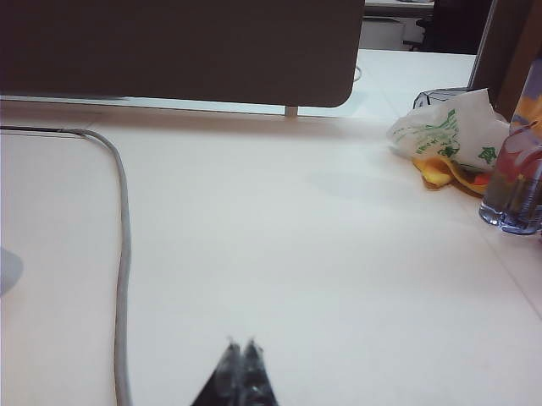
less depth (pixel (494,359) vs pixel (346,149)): pixel (494,359)
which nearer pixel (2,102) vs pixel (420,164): pixel (420,164)
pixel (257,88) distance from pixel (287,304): 42 cm
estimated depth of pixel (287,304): 30 cm
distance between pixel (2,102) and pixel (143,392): 70 cm
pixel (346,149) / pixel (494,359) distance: 35 cm
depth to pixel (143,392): 23 cm
